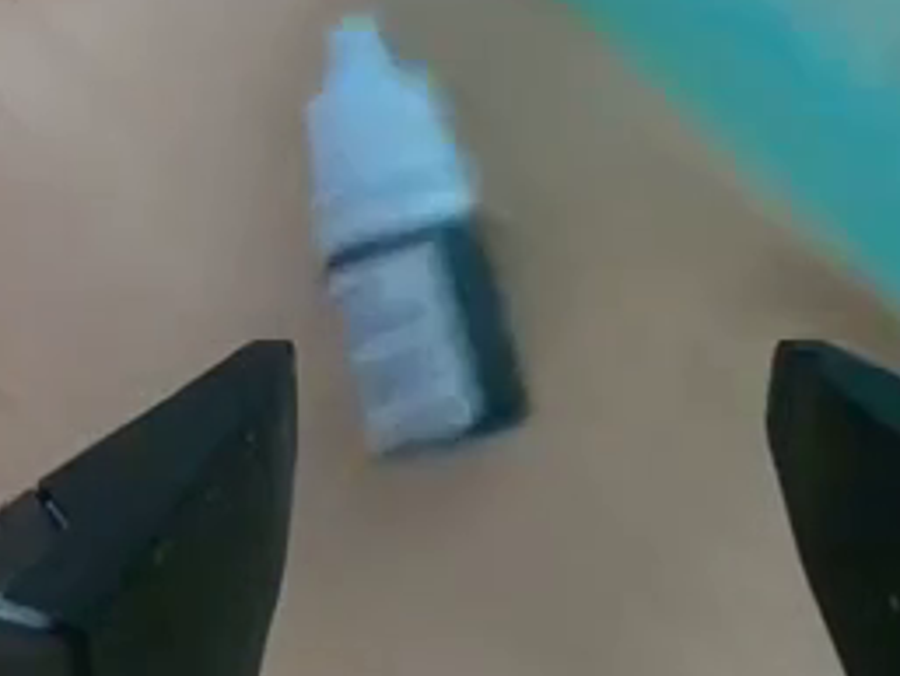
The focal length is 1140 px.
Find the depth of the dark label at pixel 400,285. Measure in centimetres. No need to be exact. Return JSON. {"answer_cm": 12}
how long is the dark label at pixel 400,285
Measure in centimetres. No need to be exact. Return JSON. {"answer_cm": 2}
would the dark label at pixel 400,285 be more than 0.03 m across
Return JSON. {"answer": false}
